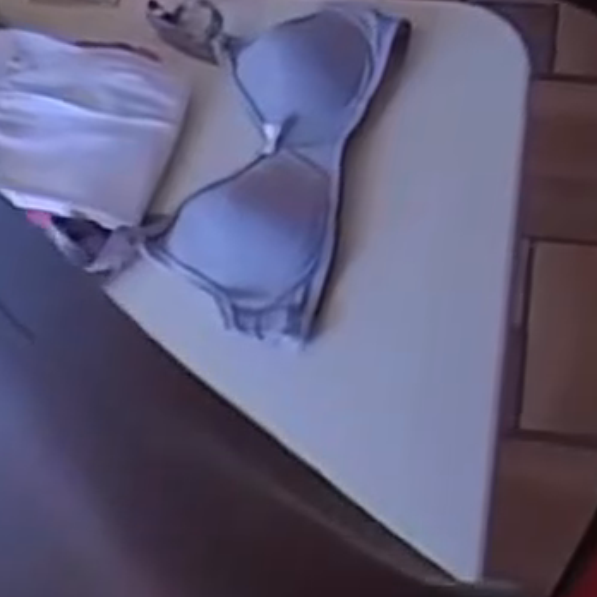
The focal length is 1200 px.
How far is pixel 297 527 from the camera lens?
1.685 feet

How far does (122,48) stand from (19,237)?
0.548 meters

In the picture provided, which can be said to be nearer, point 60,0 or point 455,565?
point 455,565

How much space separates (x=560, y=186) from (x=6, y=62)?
918mm

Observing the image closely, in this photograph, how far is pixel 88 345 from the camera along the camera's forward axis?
1.373ft

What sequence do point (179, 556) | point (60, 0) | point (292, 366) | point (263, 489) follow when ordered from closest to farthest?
1. point (179, 556)
2. point (263, 489)
3. point (292, 366)
4. point (60, 0)

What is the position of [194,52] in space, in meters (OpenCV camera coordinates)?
(-0.080, -0.191, 0.928)

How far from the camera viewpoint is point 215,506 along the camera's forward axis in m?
0.478

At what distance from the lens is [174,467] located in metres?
0.459

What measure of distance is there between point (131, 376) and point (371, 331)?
16.72 inches

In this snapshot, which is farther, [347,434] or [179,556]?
[347,434]

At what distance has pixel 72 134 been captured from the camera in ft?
2.838

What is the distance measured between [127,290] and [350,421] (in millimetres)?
186

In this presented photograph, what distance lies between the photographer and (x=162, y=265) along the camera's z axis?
0.831m

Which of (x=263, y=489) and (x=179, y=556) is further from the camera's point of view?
(x=263, y=489)

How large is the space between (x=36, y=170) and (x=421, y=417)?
328 mm

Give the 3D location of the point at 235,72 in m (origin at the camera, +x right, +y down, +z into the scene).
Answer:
(-0.047, -0.170, 0.903)

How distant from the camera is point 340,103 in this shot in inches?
34.53

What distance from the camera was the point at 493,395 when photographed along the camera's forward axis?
2.877ft

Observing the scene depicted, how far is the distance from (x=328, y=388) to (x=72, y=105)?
27.4cm

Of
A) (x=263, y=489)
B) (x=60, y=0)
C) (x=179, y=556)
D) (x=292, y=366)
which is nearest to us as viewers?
(x=179, y=556)

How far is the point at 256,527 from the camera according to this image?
1.627 feet

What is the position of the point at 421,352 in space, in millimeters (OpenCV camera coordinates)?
(89, 39, 867)
